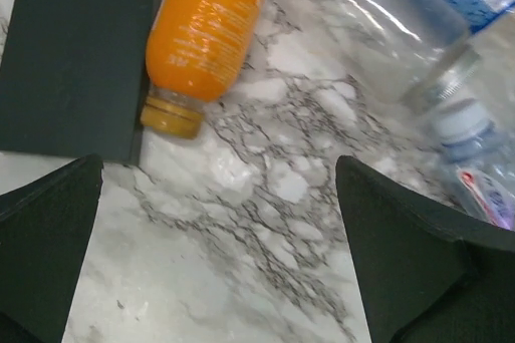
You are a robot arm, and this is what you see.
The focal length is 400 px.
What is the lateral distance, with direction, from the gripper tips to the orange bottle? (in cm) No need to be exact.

Left: 1 centimeter

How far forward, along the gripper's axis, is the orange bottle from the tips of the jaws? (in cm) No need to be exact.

12 centimeters

